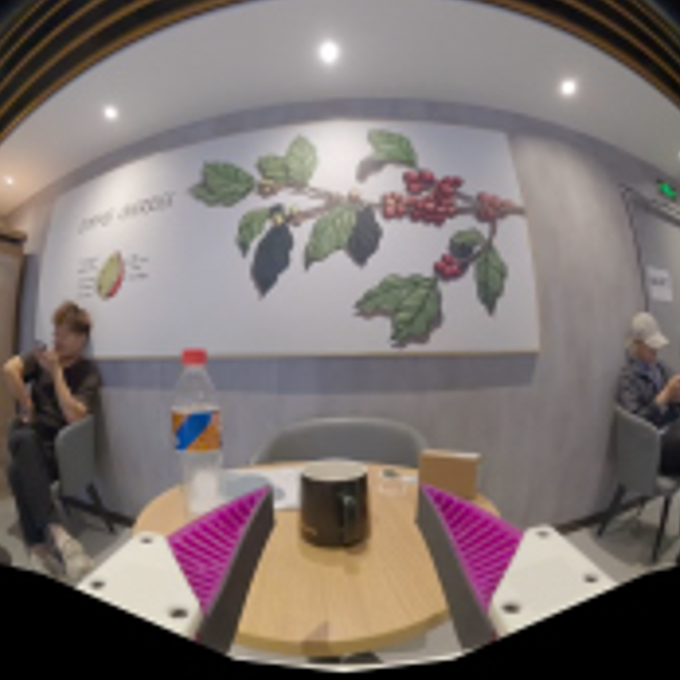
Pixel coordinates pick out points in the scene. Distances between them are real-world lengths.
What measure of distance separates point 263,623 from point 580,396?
1.775 m

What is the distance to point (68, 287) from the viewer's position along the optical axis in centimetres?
160.7

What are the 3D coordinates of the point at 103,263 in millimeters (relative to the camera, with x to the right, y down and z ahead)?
(-1363, -465, 1589)

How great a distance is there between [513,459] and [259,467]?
1288 mm

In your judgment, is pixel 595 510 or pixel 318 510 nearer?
pixel 318 510

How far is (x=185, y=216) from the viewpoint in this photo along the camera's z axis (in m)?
1.564

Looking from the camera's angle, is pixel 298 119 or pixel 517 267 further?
pixel 298 119

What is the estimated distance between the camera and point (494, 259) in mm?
1455

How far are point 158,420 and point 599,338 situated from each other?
236.0cm

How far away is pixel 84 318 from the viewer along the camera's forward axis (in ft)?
4.898

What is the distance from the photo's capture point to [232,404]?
1527 millimetres

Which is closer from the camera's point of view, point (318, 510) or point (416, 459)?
point (318, 510)

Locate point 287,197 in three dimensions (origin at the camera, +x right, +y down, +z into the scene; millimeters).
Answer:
(-253, -688, 1532)

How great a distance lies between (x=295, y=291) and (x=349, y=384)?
0.480 m

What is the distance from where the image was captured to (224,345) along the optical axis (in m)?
1.513

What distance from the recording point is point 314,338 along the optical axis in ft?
4.878

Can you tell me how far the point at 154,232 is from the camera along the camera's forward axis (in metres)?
1.573

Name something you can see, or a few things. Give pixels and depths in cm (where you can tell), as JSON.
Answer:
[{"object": "dark cup", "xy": [334, 506], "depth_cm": 36.5}, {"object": "leaf mural", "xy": [345, 220], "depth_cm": 150.7}, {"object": "clear water bottle", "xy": [193, 427]}, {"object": "person", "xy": [56, 416], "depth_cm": 125.0}, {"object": "round wooden table", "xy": [338, 592], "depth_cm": 27.0}]
